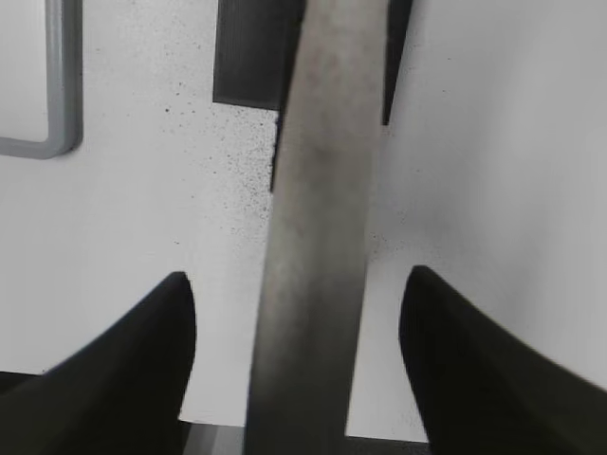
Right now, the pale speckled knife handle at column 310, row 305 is 0.047 m from the gripper tips.
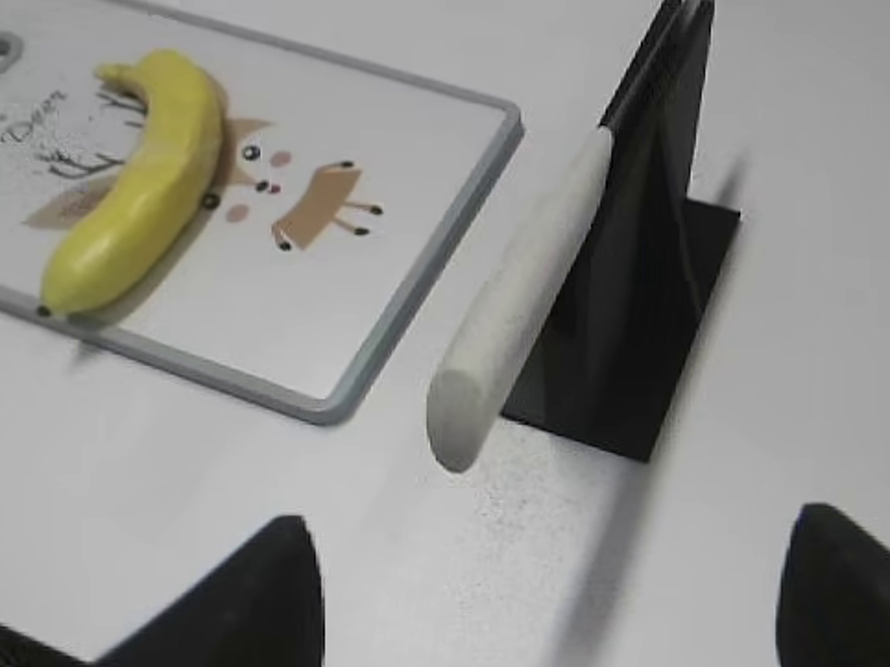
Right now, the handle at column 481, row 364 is 0.131 m from the gripper tips.
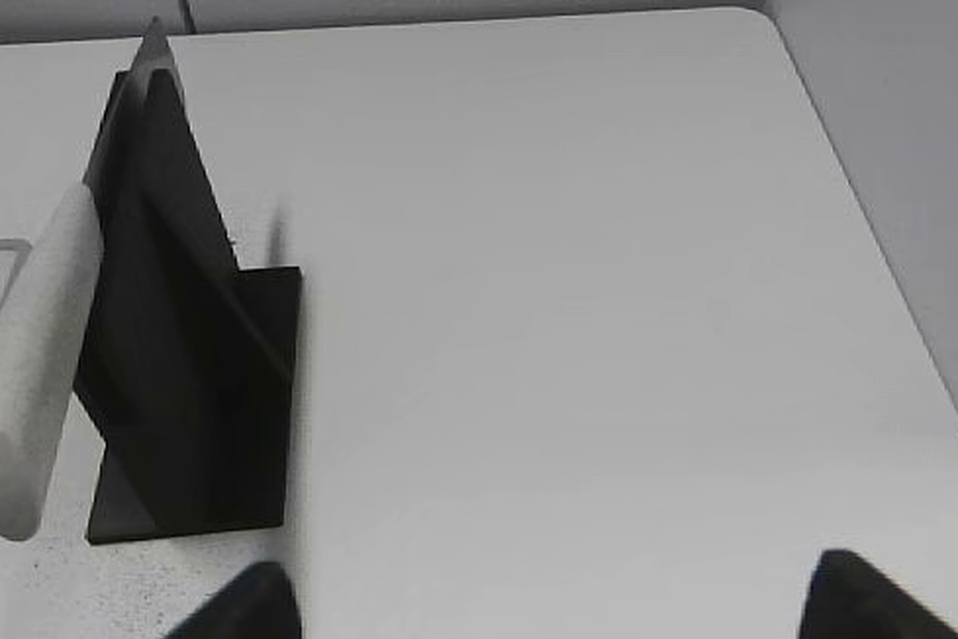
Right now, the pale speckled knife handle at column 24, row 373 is 0.206 m from the gripper tips.
